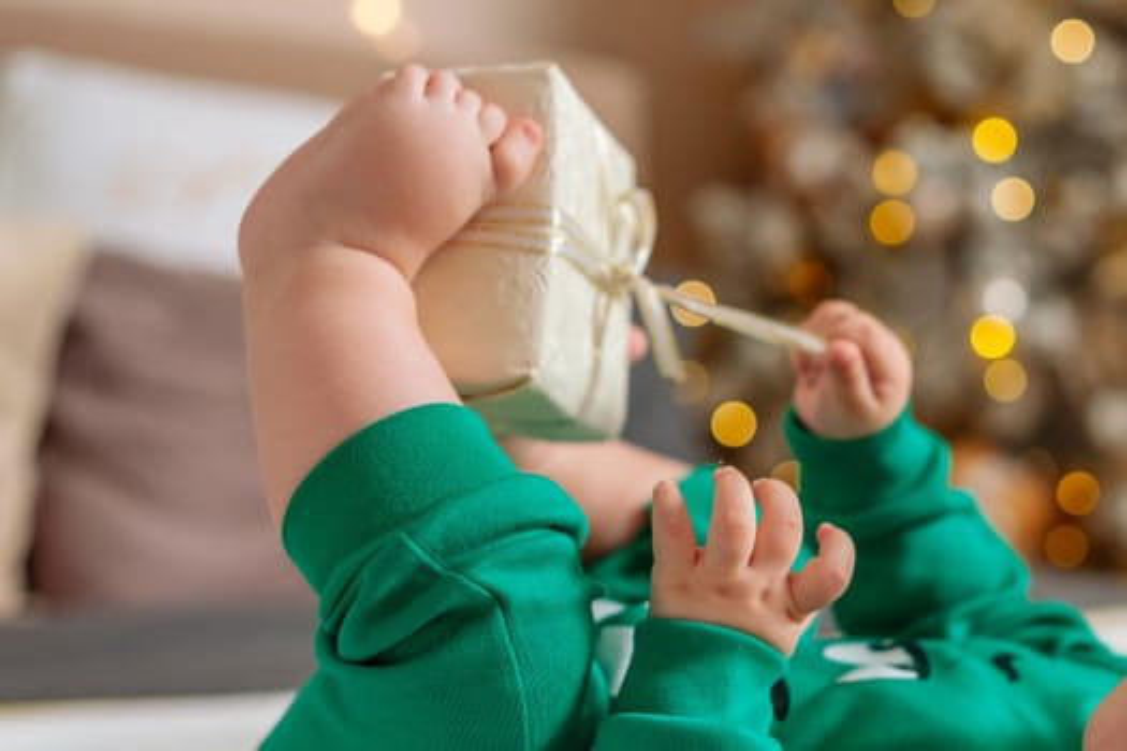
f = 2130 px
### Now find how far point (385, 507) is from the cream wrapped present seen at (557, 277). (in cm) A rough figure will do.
About 11 cm, straight-line.

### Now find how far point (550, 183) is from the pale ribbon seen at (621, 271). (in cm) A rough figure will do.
About 6 cm, straight-line.

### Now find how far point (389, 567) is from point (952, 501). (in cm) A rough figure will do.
About 29 cm, straight-line.

